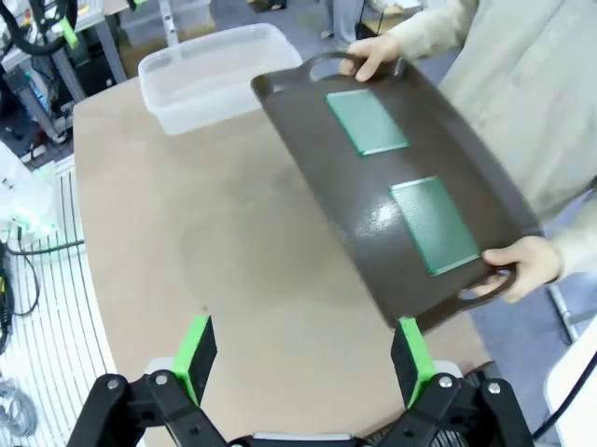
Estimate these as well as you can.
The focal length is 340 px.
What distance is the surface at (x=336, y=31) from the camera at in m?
1.970 meters
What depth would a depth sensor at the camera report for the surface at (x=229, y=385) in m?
0.476 meters
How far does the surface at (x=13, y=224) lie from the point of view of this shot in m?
0.621 meters
